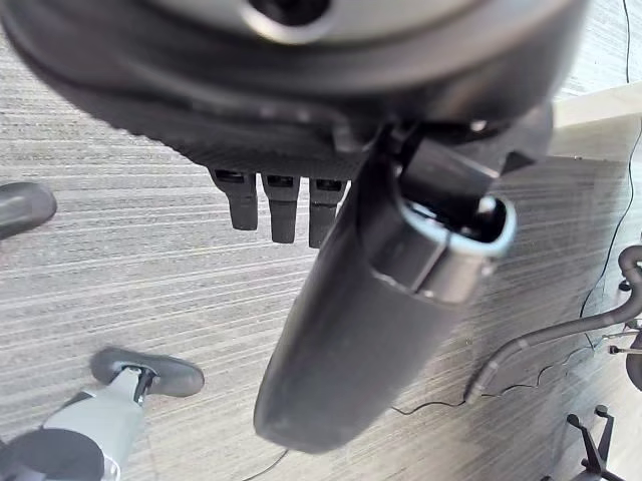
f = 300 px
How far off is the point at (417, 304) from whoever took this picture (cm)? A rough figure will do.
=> 6
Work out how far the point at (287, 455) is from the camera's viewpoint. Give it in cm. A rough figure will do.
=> 72
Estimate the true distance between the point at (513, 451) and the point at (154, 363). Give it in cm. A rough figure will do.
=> 129
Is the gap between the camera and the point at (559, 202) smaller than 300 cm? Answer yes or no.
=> Yes
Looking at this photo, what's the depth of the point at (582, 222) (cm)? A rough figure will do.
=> 116
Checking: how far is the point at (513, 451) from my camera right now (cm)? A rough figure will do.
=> 115
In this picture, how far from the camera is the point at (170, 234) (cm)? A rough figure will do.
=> 56
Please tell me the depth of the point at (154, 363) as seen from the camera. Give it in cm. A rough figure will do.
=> 56
